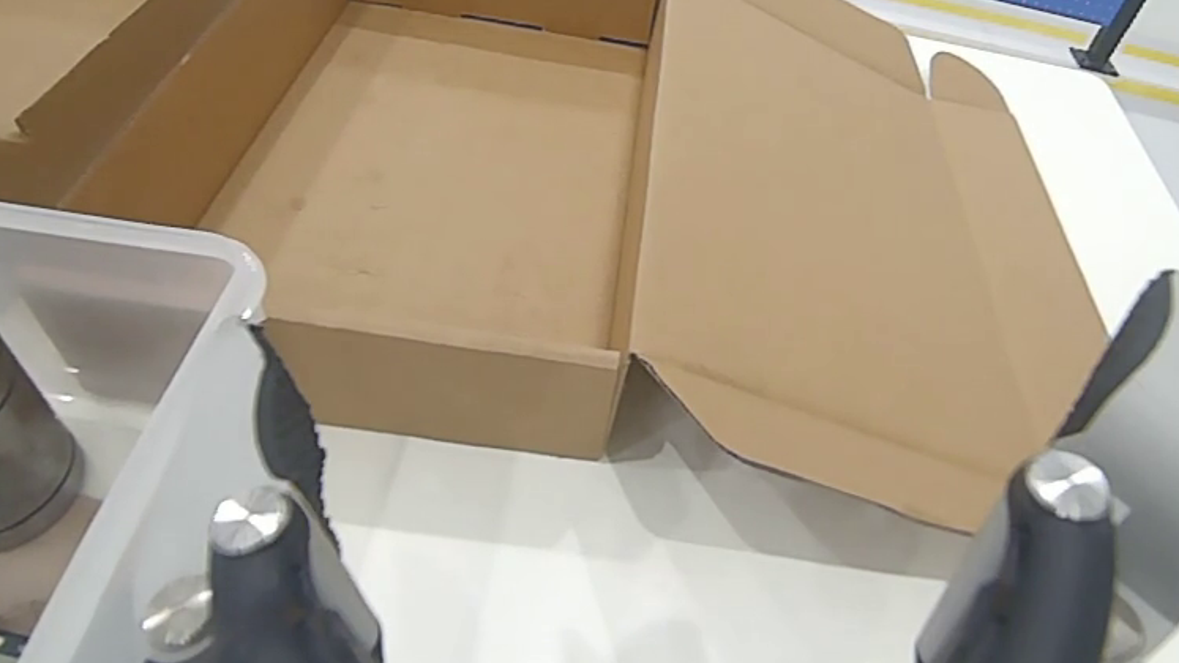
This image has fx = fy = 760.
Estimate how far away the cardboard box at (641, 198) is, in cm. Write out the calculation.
Actual span ≈ 52.3 cm
Endpoints: (46, 98), (1079, 273)
Apparent span = sqrt((1079 - 46)^2 + (273 - 98)^2) = 1048 px
Distance from the camera = focal length * actual span / apparent span = 760 * 52.3 / 1048 = 37.9 cm
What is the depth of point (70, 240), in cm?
22.5
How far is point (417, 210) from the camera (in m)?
0.383
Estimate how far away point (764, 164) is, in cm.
37.3
